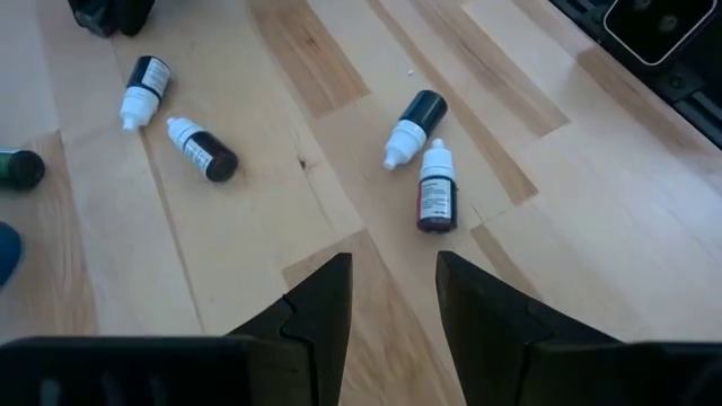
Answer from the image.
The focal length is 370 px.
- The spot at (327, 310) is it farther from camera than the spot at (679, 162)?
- no
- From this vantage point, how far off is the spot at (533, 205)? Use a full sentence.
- The distance from the camera to the spot at (533, 205) is 7.2 in.
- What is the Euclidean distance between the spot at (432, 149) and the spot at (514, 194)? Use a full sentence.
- The estimated distance from the spot at (514, 194) to the spot at (432, 149) is 1.9 in.
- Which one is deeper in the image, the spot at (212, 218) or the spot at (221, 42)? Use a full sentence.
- Depth comparison of the spot at (221, 42) and the spot at (212, 218): the farther is the spot at (221, 42).
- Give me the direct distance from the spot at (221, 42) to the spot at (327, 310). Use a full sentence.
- Measured in 3D, the distance from the spot at (221, 42) to the spot at (327, 310) is 9.2 in.
